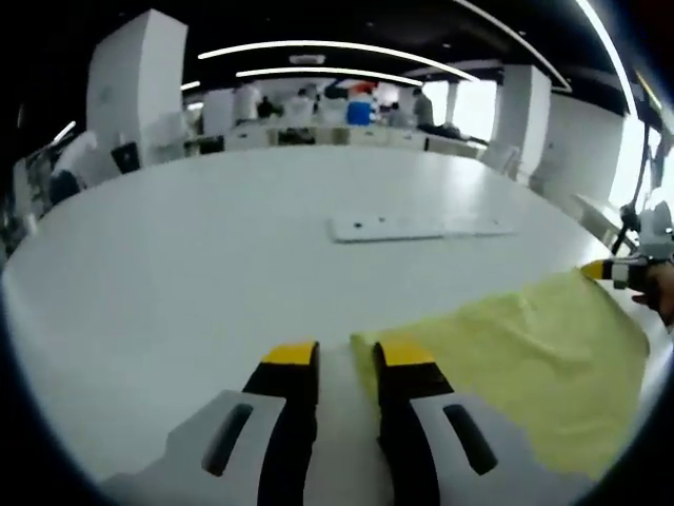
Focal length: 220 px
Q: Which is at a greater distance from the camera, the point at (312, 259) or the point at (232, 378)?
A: the point at (312, 259)
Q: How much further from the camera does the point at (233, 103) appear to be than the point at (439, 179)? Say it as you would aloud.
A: one hundred five centimetres
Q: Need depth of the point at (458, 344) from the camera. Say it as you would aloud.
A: twelve centimetres
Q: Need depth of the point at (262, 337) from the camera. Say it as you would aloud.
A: thirteen centimetres
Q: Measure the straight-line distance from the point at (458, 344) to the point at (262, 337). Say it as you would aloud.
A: thirteen centimetres
